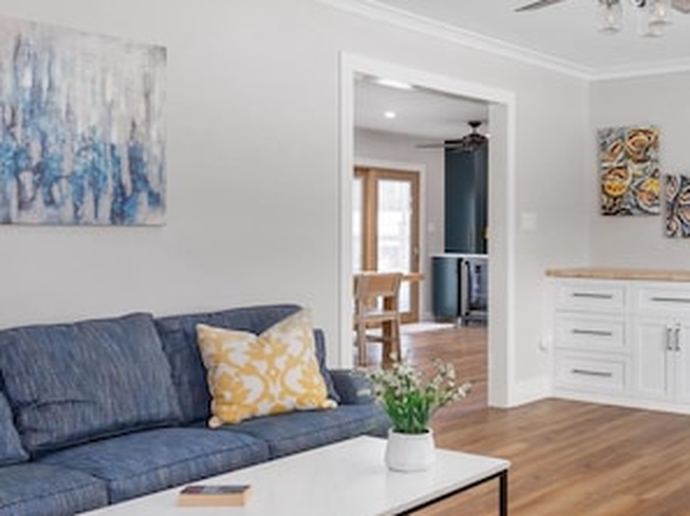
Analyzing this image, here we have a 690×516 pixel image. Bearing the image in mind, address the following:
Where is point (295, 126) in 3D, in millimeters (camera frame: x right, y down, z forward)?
(-236, -671, 4581)

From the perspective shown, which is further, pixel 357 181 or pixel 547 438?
pixel 357 181

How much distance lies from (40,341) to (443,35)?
10.2ft

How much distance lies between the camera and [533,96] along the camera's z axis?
625 cm

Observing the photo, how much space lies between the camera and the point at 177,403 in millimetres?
3659

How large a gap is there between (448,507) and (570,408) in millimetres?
2340

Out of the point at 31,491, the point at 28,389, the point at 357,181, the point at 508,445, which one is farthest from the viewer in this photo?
the point at 357,181

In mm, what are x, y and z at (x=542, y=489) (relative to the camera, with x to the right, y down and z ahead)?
(945, 1100, 4155)

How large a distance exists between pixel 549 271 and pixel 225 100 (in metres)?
3.05

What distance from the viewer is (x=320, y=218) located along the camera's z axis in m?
4.72

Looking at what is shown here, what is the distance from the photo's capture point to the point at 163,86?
4.03 metres

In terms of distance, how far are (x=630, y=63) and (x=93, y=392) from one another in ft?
15.3

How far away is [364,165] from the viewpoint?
11.1 metres

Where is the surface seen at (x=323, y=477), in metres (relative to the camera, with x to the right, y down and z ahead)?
(-0.06, 0.69, 2.84)

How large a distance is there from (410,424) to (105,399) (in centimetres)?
119

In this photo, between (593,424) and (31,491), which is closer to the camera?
(31,491)

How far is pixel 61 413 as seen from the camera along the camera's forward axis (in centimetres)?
326

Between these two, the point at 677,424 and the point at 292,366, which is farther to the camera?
the point at 677,424

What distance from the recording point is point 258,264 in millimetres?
4455

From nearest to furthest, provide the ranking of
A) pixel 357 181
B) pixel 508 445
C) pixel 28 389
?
pixel 28 389
pixel 508 445
pixel 357 181

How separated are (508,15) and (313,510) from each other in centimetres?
344

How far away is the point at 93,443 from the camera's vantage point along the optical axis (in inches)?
131

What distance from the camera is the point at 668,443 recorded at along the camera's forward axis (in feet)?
16.3
